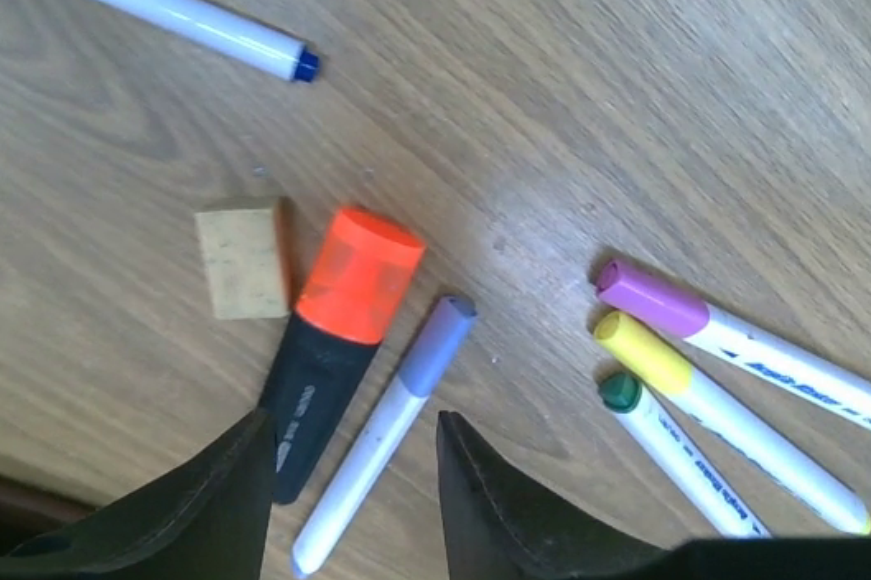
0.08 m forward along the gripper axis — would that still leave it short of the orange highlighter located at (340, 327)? No.
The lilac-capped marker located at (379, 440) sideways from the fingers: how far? Right 0.005 m.
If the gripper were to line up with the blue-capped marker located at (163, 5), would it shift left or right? Left.
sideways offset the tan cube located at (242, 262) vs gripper Left 0.033 m.
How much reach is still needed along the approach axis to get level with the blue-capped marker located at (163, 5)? About 0.079 m.
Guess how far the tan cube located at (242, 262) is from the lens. About 0.179 m.
